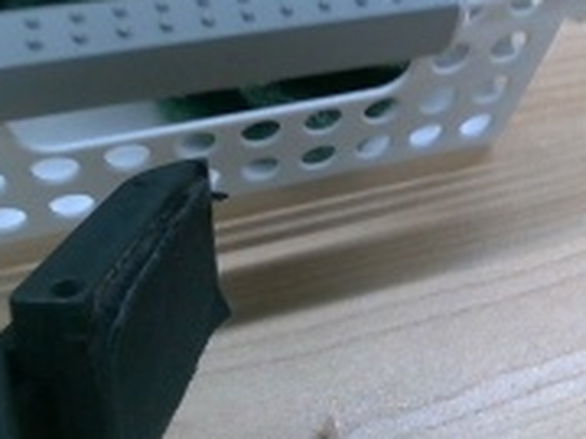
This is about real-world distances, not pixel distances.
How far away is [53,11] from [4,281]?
0.267 feet

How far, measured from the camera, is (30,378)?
0.234ft

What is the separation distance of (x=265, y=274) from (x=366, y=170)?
4.1 centimetres

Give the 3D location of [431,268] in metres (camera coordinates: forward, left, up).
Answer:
(0.174, -0.035, -0.012)

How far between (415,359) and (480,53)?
0.07m

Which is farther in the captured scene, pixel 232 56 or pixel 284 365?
pixel 284 365

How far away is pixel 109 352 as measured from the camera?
71 mm

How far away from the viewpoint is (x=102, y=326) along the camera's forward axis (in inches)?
2.79

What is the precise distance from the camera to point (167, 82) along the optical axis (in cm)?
11.6

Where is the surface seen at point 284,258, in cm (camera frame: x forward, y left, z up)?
(17.5, 0.1, -0.9)

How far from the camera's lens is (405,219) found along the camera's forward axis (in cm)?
18.1

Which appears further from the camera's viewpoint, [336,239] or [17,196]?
[336,239]

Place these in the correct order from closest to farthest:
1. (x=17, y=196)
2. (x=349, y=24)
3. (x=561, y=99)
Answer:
(x=349, y=24) → (x=17, y=196) → (x=561, y=99)

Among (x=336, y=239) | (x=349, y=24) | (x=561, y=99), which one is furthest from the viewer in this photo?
(x=561, y=99)

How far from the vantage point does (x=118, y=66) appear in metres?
0.11

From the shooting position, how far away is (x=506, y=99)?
0.17 meters

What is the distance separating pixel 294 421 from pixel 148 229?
3.34 inches

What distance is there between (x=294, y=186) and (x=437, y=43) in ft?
0.23

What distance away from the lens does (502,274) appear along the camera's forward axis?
17.3 centimetres

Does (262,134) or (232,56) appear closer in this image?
(232,56)

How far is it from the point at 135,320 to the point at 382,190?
118mm

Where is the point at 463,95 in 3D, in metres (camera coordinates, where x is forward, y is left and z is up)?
(0.162, -0.040, 0.029)

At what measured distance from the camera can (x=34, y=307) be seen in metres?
0.07
